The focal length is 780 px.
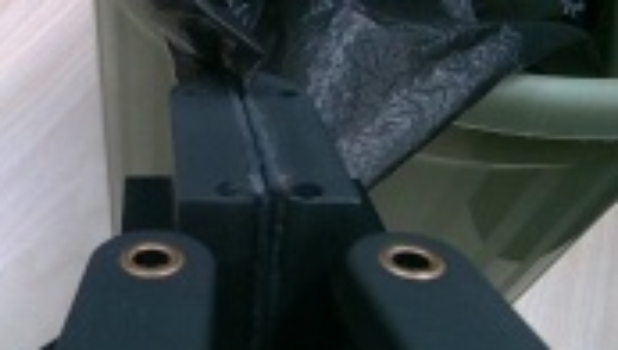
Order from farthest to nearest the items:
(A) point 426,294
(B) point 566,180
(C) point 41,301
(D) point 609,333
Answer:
(D) point 609,333 > (C) point 41,301 > (B) point 566,180 > (A) point 426,294

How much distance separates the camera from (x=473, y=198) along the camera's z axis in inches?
7.65

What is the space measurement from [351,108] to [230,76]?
0.064ft

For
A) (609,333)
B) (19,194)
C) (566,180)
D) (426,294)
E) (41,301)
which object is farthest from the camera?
(609,333)

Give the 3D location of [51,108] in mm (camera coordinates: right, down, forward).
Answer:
(-133, -33, 385)

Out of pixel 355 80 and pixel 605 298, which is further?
pixel 605 298

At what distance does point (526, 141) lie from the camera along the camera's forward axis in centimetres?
17.7

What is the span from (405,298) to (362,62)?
0.062 meters

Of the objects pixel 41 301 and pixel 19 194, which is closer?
pixel 41 301

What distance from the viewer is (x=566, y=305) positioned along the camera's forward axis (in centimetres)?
38.3

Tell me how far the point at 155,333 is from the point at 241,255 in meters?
0.022

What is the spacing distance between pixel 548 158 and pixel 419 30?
0.065 metres

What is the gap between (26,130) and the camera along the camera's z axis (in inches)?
14.65

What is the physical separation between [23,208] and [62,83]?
3.34 inches

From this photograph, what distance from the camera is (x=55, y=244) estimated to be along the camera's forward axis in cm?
33.5

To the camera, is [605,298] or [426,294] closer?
[426,294]

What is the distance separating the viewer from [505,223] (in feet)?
0.674

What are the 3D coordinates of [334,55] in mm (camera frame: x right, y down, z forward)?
(4, -19, 126)

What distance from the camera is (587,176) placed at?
7.77 inches

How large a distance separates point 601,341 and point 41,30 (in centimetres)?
31.9

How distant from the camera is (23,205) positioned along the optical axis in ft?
1.129

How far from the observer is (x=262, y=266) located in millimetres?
84

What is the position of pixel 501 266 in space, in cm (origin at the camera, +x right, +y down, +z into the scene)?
(5.0, 2.4, 22.6)
